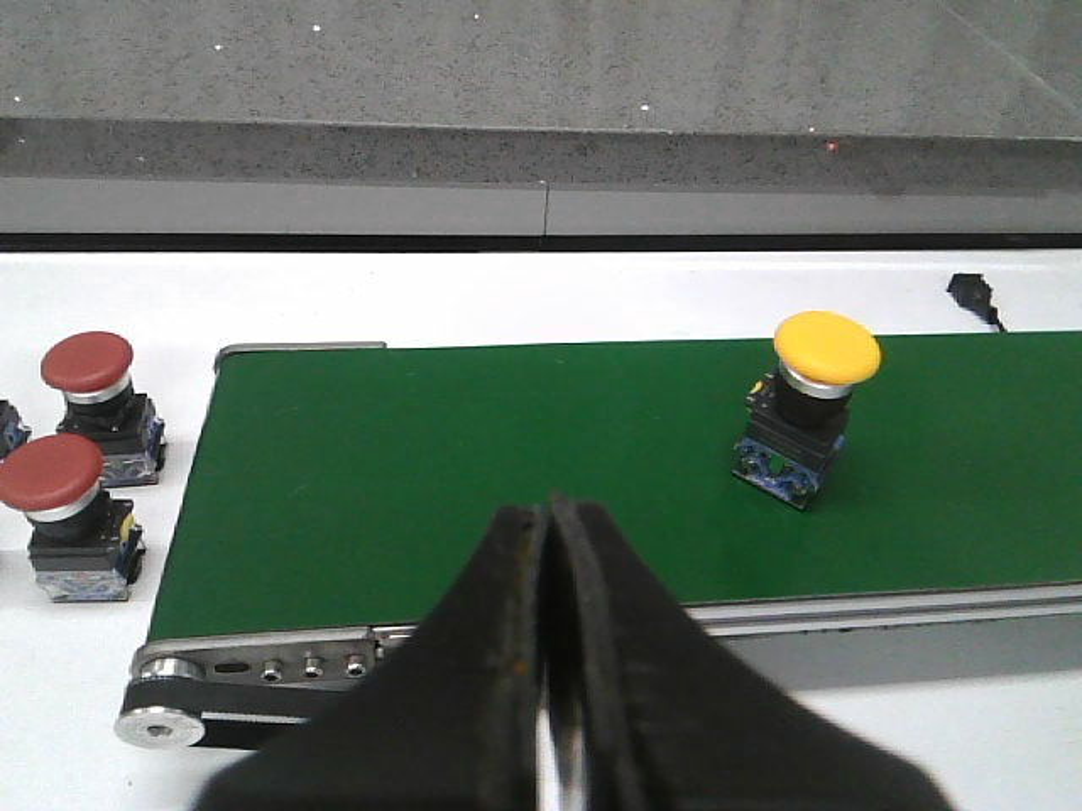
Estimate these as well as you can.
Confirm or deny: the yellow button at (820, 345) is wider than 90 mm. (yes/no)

No

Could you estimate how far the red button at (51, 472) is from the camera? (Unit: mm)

About 326 mm

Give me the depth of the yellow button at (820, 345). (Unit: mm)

About 311 mm

